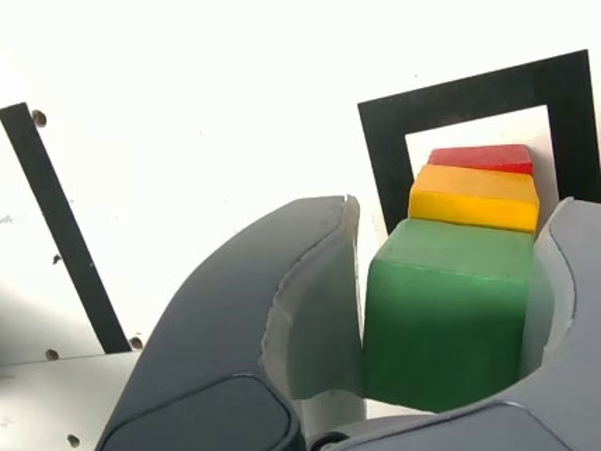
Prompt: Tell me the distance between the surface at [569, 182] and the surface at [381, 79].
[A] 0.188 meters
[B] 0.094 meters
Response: B

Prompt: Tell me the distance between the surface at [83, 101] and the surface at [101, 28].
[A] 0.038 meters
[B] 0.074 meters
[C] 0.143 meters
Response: A

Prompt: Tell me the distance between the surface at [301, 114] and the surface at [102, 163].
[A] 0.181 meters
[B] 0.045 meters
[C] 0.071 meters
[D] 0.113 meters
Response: D

